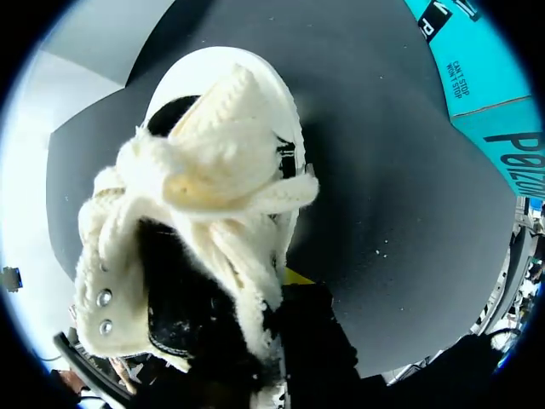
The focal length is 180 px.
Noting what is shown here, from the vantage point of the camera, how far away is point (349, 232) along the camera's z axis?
12.2 cm

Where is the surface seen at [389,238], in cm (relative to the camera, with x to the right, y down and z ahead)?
(9.2, 2.8, 12.1)

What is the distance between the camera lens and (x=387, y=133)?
112 mm

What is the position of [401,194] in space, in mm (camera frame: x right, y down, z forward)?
(100, -7, 117)

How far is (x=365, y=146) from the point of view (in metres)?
0.115

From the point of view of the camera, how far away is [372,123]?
4.41 inches

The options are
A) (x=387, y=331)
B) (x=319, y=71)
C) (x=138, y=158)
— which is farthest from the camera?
(x=387, y=331)

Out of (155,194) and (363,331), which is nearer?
(155,194)

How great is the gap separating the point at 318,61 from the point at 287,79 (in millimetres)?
33

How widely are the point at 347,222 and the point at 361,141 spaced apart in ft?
0.199

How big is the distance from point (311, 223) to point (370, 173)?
2.24 inches

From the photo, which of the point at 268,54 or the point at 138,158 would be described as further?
the point at 268,54

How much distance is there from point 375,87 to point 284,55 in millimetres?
78

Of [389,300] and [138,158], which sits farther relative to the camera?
[389,300]

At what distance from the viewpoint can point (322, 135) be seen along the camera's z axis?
11.6cm

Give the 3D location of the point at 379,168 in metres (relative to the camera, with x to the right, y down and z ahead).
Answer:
(0.078, -0.026, 0.116)

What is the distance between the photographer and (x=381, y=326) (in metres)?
0.132

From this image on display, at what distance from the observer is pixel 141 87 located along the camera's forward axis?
11.7cm

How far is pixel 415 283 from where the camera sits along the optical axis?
0.409 ft

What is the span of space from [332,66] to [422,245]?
0.174 metres

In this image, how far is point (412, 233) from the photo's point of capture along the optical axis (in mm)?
119

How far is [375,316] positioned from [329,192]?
13.4 centimetres

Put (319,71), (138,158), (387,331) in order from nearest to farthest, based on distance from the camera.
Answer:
1. (138,158)
2. (319,71)
3. (387,331)
